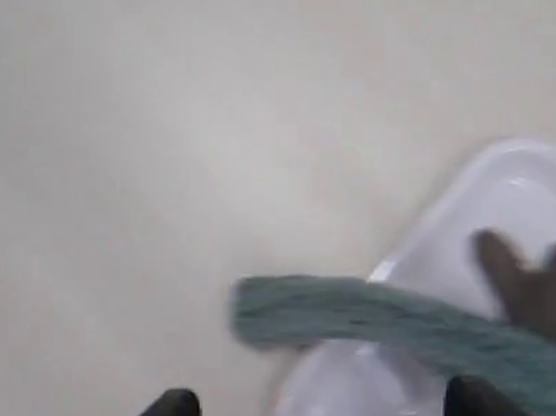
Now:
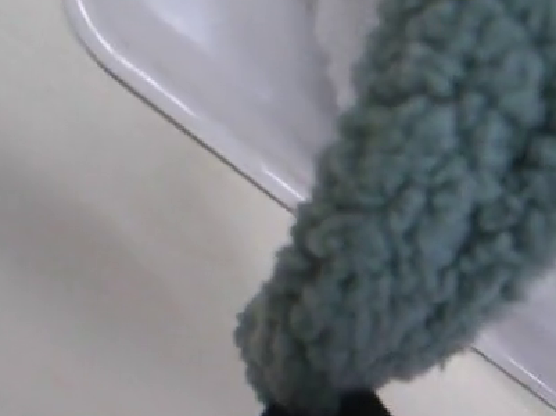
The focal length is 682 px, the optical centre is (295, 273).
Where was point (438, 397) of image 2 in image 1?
out of view
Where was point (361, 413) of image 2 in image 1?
on the gripper
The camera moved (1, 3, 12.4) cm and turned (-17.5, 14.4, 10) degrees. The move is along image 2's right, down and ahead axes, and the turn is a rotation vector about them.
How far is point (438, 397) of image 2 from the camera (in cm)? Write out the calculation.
Same point in image 1: out of view, so can't triangulate
Depth ≈ 23.7 cm
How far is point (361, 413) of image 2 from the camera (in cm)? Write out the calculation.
Same point in image 1: it moves with the camera, so can't triangulate
Depth ≈ 10.1 cm
